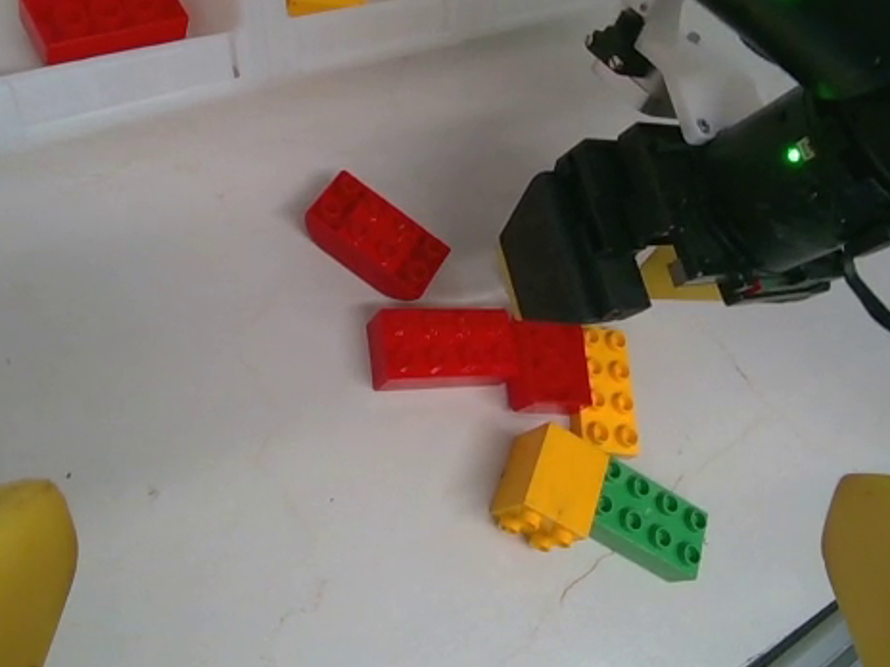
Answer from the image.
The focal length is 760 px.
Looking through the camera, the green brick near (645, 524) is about 33 centimeters away.
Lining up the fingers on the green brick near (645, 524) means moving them 9 centimeters right and 19 centimeters down.
